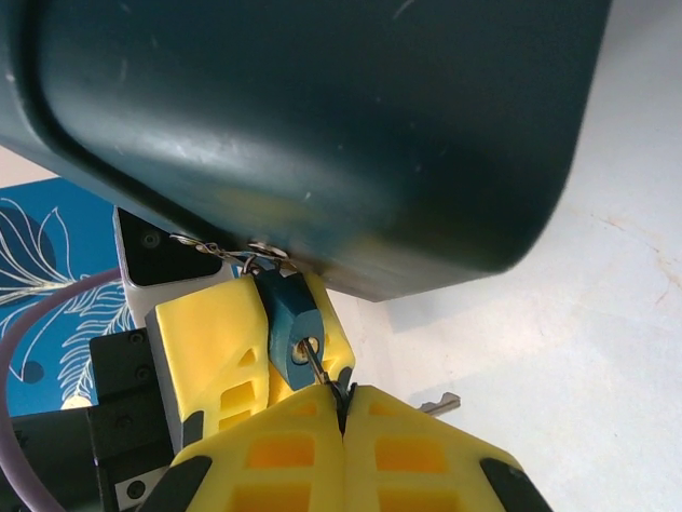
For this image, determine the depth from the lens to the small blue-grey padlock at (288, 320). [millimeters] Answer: 103 millimeters, roughly.
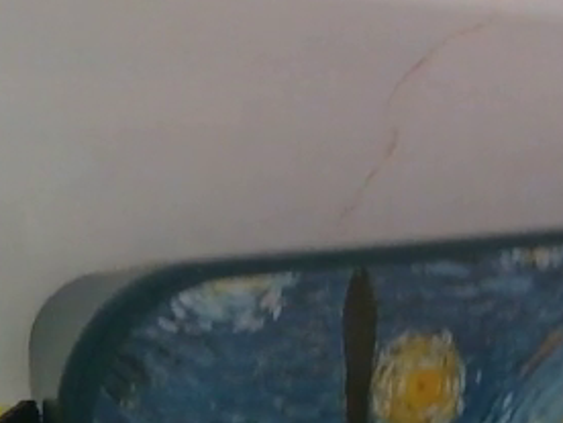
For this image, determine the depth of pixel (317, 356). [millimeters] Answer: 96 millimeters, roughly.
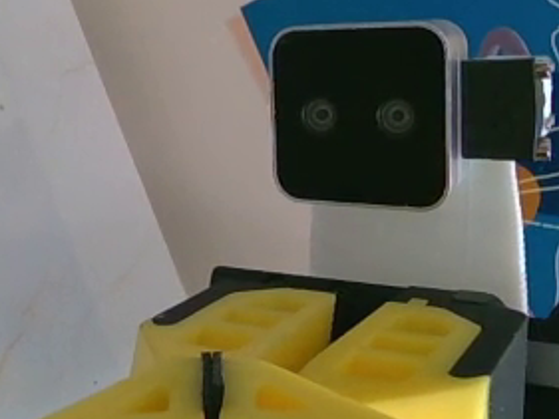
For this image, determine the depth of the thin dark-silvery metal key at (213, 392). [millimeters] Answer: 83 millimeters, roughly.
